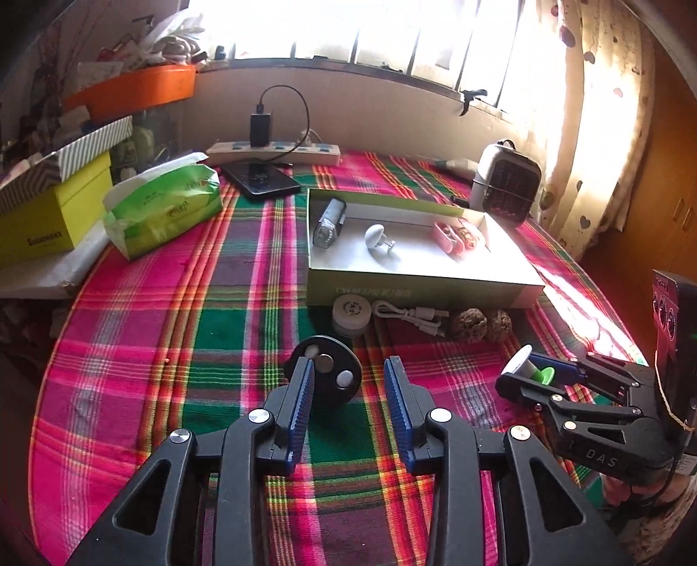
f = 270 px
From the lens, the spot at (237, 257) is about 23 centimetres away.
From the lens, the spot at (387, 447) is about 14 centimetres away.
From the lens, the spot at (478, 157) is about 63 centimetres away.
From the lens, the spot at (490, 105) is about 53 centimetres away.
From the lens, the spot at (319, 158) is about 44 centimetres away.
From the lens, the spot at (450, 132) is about 58 centimetres away.
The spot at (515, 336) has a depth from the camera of 22 centimetres.
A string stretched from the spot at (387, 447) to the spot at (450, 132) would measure 73 centimetres.
